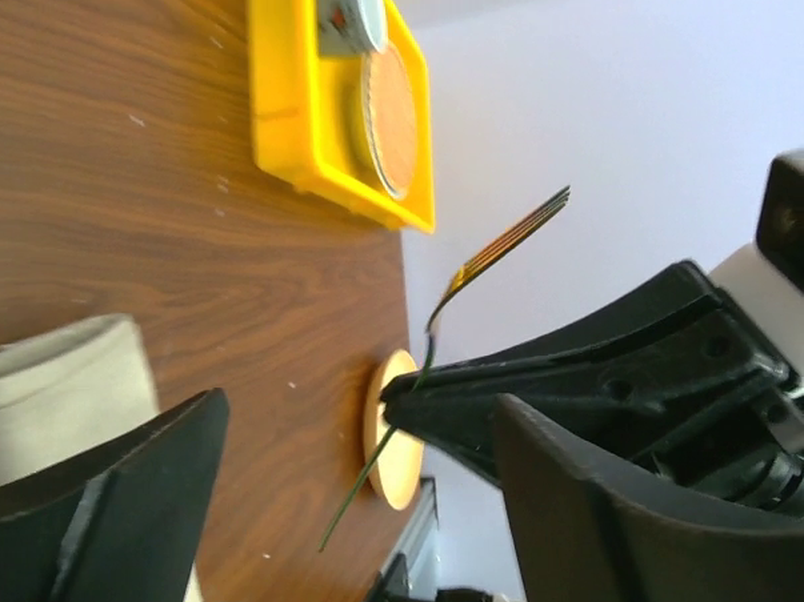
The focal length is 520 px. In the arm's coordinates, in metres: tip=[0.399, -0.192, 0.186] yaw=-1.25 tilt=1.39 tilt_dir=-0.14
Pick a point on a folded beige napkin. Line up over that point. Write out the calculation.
Folded beige napkin: at (66, 393)
Where the gripper would land: (21, 410)
Offset right in the picture ~ 0.019 m
Offset up in the picture ~ 0.009 m
Picture right, in the arm's axes = (cos(yaw), sin(yaw)) = (cos(-1.25), sin(-1.25)) = (0.315, -0.949)
Picture up, in the arm's axes = (-sin(yaw), cos(yaw)) = (0.949, 0.315)
Move = offset right * picture right + offset up * picture up = 0.019 * (0.315, -0.949) + 0.009 * (0.949, 0.315) = (0.015, -0.015) m
New position = tip + move = (0.399, -0.192) + (0.015, -0.015) = (0.414, -0.207) m
Length of the move = sqrt(0.015**2 + (-0.015)**2) = 0.021 m
Lined up already (within 0.02 m)? 0.021 >= 0.02, so no
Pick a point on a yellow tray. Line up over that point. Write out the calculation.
Yellow tray: at (279, 113)
Where the gripper would land: (21, 410)
Offset right in the picture ~ 0.162 m
Offset up in the picture ~ 0.235 m
Picture right, in the arm's axes = (cos(yaw), sin(yaw)) = (cos(-1.25), sin(-1.25)) = (0.315, -0.949)
Picture up, in the arm's axes = (-sin(yaw), cos(yaw)) = (0.949, 0.315)
Move = offset right * picture right + offset up * picture up = 0.162 * (0.315, -0.949) + 0.235 * (0.949, 0.315) = (0.274, -0.080) m
New position = tip + move = (0.399, -0.192) + (0.274, -0.080) = (0.673, -0.272) m
Length of the move = sqrt(0.274**2 + (-0.080)**2) = 0.285 m
Lined up already (within 0.02 m)? 0.285 >= 0.02, so no
